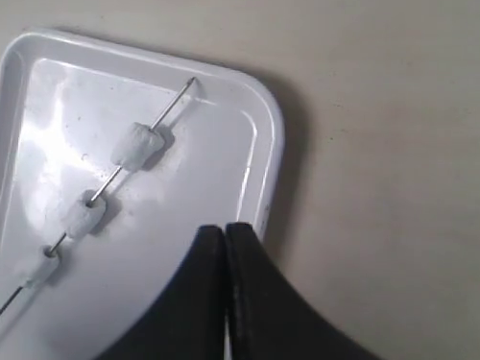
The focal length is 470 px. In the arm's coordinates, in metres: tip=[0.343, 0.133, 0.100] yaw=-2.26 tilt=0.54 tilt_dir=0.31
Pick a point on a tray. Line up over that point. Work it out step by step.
Tray: at (267, 119)
Going straight down, the gripper lands at: (330, 189)
Error right in the image ≈ -0.031 m
Error up in the image ≈ 0.033 m
Image right, in the arm's axes = (cos(yaw), sin(yaw)) = (cos(-2.26), sin(-2.26)) = (-0.636, -0.772)
Image up, in the arm's axes = (-sin(yaw), cos(yaw)) = (0.772, -0.636)
Move = error right × image right + error up × image up = -0.031 × (-0.636, -0.772) + 0.033 × (0.772, -0.636) = (0.045, 0.003) m
Goal = tip + move = (0.343, 0.133) + (0.045, 0.003) = (0.388, 0.136) m
Distance to move = √(0.045² + 0.003²) = 0.045 m
Lined up already (within 0.02 m)? 0.045 ≥ 0.02, so no
